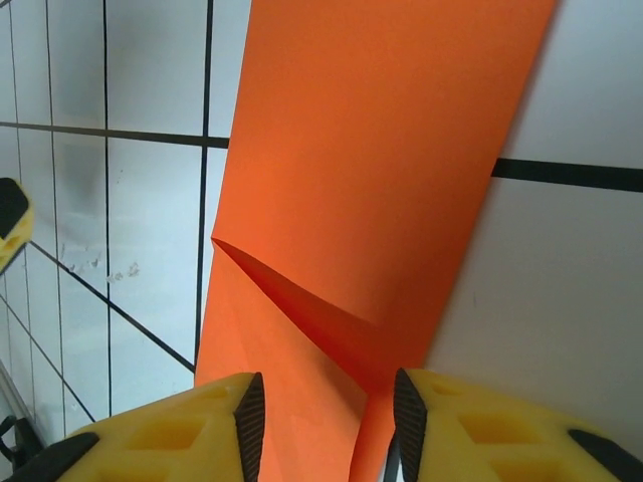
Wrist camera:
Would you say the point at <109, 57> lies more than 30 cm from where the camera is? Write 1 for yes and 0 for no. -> 0
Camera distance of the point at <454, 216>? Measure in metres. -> 0.091 m
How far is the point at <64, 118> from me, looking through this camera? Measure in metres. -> 0.263 m
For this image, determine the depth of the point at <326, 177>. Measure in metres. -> 0.116 m
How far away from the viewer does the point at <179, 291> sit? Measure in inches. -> 7.1 in
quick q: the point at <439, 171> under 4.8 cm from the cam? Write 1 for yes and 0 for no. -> 0
